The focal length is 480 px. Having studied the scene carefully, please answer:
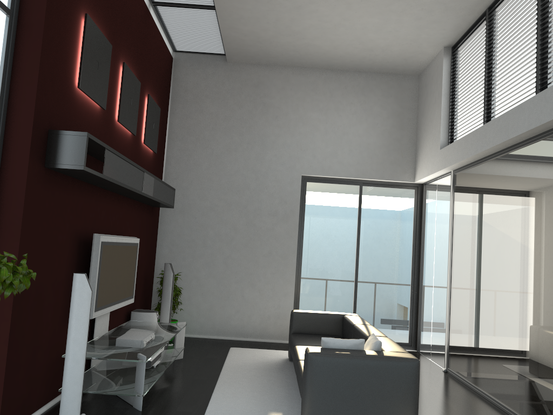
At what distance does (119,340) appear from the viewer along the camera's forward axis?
4622 millimetres

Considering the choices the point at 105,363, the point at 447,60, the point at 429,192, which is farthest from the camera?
the point at 429,192

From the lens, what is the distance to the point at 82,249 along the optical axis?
4628 mm

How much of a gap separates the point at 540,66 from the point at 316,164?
151 inches

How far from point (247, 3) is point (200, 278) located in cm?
412

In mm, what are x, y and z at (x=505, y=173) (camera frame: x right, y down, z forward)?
(2441, -359, 5099)

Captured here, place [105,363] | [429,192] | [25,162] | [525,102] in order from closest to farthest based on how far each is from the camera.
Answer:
[25,162] → [525,102] → [105,363] → [429,192]

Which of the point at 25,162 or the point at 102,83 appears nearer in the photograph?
the point at 25,162

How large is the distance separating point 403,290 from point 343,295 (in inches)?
38.5

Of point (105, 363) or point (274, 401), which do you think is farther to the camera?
point (105, 363)

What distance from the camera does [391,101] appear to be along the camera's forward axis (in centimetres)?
795

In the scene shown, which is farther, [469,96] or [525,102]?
[469,96]

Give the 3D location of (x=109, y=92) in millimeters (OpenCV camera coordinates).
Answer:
(-1766, -1217, 5078)

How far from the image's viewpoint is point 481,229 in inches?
220

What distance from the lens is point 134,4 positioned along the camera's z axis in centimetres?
572

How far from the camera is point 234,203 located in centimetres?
775

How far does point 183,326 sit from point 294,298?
7.42 ft

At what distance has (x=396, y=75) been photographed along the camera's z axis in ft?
26.2

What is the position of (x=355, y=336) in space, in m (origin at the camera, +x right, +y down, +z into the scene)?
(0.88, 1.45, 5.38)

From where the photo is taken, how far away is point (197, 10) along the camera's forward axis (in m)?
6.48

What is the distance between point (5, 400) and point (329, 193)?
5539 mm

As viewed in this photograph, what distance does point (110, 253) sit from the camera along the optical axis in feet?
15.9

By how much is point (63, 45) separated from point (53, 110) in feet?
1.85
